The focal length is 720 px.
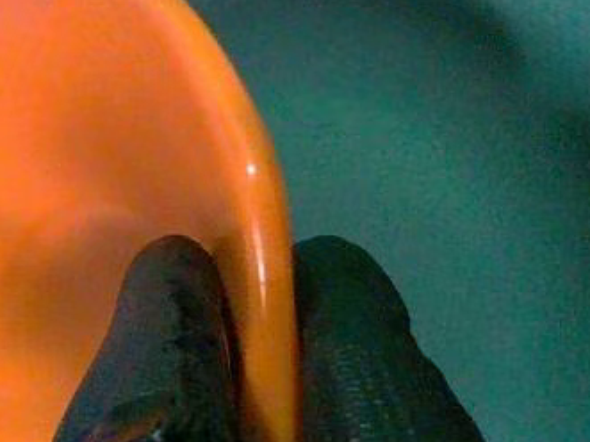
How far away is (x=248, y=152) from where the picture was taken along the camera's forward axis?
8.0 cm

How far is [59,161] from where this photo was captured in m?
0.151

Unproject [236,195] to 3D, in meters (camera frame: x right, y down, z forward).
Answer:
(-0.007, -0.003, 0.079)

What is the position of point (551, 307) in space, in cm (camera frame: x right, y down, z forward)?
(4.0, 1.4, 12.3)

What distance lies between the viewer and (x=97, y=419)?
2.51 inches

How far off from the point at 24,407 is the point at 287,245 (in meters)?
0.119

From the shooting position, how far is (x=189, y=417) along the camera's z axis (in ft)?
0.208

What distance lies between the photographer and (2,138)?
0.156m

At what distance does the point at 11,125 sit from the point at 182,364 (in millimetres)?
105

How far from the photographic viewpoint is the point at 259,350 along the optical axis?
2.93 inches

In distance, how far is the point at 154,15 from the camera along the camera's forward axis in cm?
8.7

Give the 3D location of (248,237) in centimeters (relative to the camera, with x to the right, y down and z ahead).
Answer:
(-0.5, 0.2, 7.8)

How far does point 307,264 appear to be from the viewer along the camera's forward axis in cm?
8.0

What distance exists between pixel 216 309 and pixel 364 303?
0.015 m

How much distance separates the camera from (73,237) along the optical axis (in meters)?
0.159
